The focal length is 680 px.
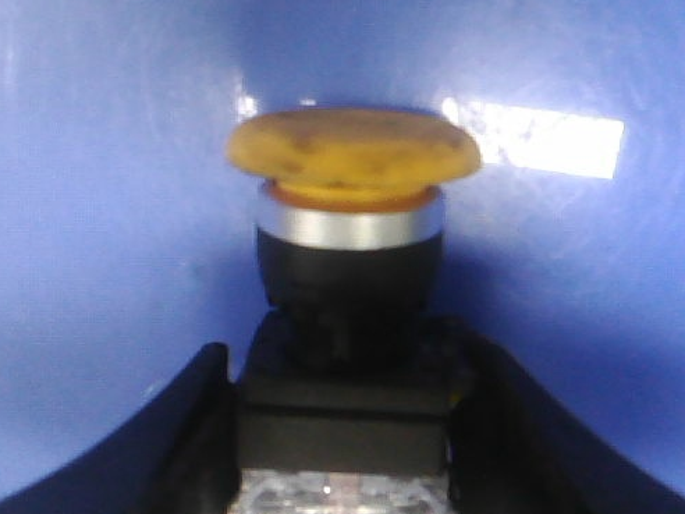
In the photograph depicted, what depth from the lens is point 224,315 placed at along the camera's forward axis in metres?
0.135

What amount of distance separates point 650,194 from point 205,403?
8.7 centimetres

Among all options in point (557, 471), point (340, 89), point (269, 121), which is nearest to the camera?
point (557, 471)

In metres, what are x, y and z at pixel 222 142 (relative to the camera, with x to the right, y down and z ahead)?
(-0.022, -0.021, 0.126)

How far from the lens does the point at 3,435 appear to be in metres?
0.144

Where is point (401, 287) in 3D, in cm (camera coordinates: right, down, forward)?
(0.9, 0.5, 10.3)

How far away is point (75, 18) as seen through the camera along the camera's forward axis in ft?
0.400

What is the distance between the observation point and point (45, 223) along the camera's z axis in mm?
132

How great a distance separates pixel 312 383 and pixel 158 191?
0.052 m

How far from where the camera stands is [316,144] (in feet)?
0.319

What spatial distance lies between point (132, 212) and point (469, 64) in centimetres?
6.9

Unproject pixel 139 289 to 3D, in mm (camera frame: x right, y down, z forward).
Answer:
(-39, 6, 134)

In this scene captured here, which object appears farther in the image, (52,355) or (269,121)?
(52,355)

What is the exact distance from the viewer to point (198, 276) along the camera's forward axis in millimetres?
133

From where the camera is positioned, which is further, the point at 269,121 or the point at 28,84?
the point at 28,84

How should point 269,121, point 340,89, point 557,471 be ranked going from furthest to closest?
point 340,89, point 269,121, point 557,471

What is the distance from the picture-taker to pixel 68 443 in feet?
0.474

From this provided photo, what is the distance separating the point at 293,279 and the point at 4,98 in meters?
0.067

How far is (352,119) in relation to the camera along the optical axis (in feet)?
0.346

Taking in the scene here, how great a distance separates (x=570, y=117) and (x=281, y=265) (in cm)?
6.1

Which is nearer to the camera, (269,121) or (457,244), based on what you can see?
(269,121)

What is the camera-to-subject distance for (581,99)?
122 mm

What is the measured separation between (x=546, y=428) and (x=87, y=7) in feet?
0.339
